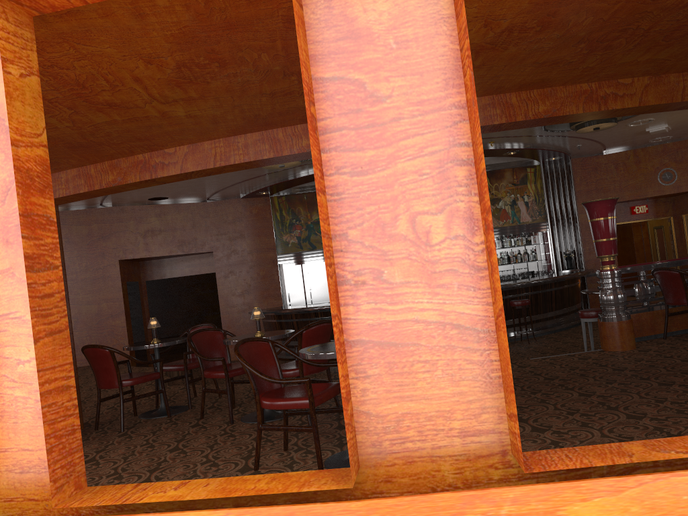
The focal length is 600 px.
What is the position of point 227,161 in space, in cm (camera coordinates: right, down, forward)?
(-84, -76, 431)

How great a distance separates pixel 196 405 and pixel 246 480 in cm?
480

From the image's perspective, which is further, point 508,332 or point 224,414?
point 508,332

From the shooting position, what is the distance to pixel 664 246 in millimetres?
14432

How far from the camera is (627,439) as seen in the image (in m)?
3.48

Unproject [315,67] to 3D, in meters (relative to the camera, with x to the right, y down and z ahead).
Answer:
(-0.08, -0.56, 1.68)

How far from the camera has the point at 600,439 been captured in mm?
3540

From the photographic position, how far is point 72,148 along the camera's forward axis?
409 centimetres

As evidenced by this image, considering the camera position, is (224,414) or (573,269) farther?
(573,269)

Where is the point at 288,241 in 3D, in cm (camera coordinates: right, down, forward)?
(-126, -56, 1355)

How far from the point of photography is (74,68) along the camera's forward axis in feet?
8.98

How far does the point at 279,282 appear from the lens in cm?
1346

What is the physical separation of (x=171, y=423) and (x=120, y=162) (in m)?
2.43

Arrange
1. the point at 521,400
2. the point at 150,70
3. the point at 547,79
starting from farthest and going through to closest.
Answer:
the point at 521,400
the point at 547,79
the point at 150,70

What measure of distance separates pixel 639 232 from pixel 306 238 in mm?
9191

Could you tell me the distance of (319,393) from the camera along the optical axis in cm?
368

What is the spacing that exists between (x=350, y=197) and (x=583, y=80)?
2988 mm

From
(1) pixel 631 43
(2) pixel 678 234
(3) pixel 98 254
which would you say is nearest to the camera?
(1) pixel 631 43

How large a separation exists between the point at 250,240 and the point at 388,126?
11821mm

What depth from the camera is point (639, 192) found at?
13.2 meters

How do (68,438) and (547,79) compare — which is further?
(547,79)

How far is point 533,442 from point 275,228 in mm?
10457

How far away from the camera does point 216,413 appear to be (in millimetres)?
5680
